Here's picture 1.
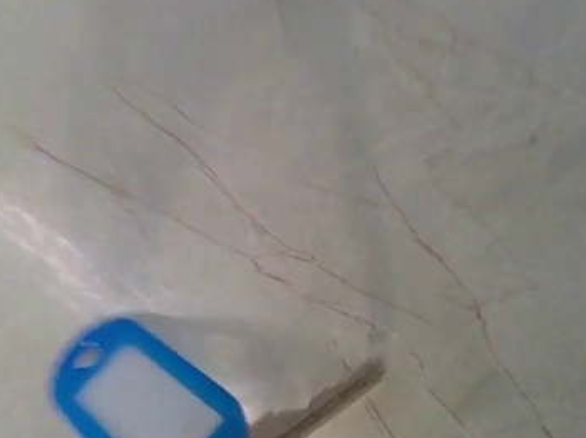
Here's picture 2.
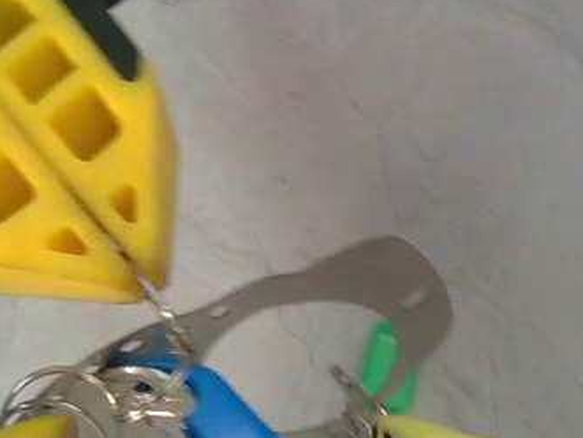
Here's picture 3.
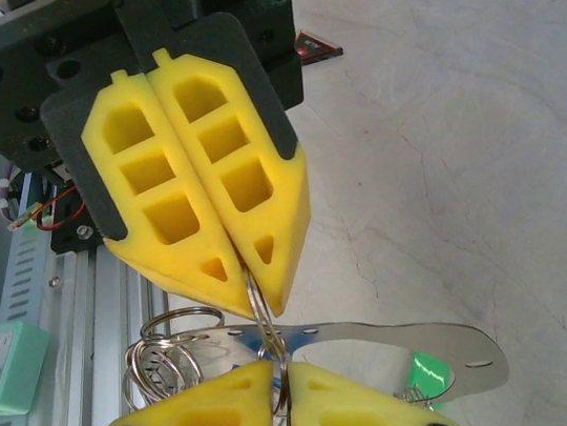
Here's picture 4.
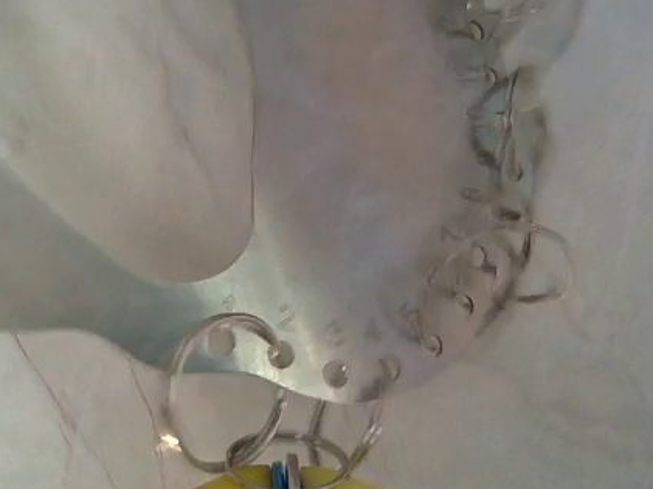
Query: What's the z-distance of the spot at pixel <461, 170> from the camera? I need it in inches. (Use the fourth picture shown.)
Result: ~5.2 in
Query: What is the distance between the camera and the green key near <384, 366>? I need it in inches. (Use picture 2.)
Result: ~12.1 in
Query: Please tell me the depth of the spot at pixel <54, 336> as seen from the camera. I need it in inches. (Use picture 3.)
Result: ~12.5 in
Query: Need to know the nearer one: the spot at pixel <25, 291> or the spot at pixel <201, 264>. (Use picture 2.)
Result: The spot at pixel <25, 291>
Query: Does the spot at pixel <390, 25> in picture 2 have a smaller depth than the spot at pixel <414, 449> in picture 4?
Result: No
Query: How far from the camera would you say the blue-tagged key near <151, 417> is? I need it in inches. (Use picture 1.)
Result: ~4.8 in
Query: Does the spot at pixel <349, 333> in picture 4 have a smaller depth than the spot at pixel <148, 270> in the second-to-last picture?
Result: No
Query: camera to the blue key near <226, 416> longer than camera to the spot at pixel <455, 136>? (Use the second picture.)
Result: No
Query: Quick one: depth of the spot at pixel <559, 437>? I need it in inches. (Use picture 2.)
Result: ~11.3 in
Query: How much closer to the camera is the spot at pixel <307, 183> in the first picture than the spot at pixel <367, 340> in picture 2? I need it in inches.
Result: 7.8 in
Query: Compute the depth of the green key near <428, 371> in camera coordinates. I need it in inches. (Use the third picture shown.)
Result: ~10.0 in
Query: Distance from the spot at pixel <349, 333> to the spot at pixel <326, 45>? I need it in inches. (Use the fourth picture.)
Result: ~2.3 in
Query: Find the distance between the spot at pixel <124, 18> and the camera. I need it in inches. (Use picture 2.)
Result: ~17.7 in
